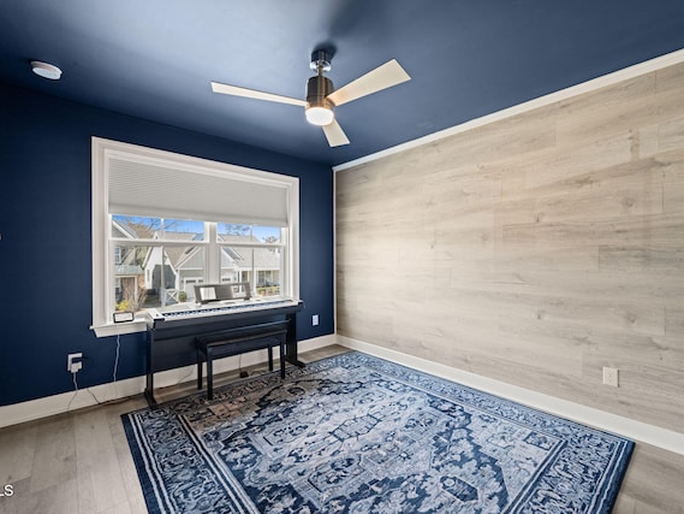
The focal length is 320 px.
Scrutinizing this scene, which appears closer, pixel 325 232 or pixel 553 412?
pixel 553 412

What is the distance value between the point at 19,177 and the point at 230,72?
184cm

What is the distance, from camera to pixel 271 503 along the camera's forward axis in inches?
64.5

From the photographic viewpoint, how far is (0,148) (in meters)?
2.50

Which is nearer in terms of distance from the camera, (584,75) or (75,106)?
(584,75)

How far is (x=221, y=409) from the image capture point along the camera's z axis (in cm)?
266

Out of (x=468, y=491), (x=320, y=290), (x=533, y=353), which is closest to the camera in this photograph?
(x=468, y=491)

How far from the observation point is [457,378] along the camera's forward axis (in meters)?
3.08

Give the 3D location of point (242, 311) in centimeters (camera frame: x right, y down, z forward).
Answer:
(-96, 53, 316)

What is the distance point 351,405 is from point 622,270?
2254 mm

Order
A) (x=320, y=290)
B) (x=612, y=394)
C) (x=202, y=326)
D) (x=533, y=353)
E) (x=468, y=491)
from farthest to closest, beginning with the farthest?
1. (x=320, y=290)
2. (x=202, y=326)
3. (x=533, y=353)
4. (x=612, y=394)
5. (x=468, y=491)

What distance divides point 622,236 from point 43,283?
435cm

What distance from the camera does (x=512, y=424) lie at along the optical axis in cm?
228

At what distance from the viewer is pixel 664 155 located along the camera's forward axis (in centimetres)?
196

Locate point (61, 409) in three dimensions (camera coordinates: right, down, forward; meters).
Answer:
(-2.23, 1.22, 2.68)

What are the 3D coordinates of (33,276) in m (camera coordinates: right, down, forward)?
(-2.39, 0.15, 2.61)

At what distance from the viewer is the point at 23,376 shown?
2.57 m

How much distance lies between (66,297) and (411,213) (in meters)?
3.24

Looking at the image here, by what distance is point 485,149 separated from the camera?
9.42 feet

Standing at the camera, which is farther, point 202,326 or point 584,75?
point 202,326

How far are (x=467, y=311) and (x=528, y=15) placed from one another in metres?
2.28

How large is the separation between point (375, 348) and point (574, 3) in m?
3.48

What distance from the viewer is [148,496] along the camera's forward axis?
67.4 inches
